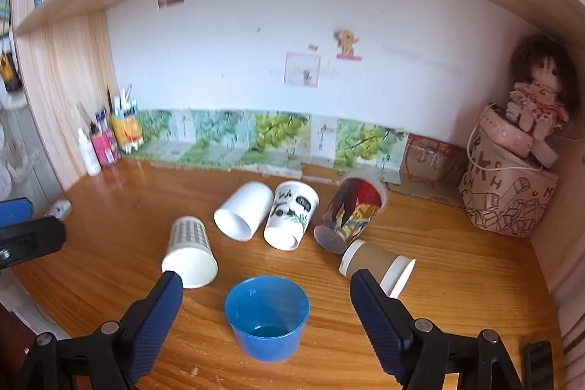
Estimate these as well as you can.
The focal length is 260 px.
If a detector's box slid from the dark printed cup near x=349, y=217 onto the plain white cup near x=244, y=210 by mistake, did it slide left or right?
left
If the arm picks up objects in order from the right of the image to the left, which does it grab first, the dark printed cup near x=349, y=217 or the plain white cup near x=244, y=210?
the dark printed cup
Viewing this photo on a small screen that starts at the top and scrolls down, which of the blue plastic cup near x=266, y=317 or the panda-print cup near x=291, y=215 comes into view last?
the blue plastic cup
